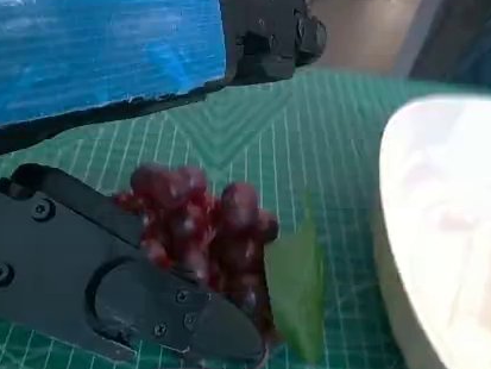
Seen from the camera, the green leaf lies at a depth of 19.4cm.
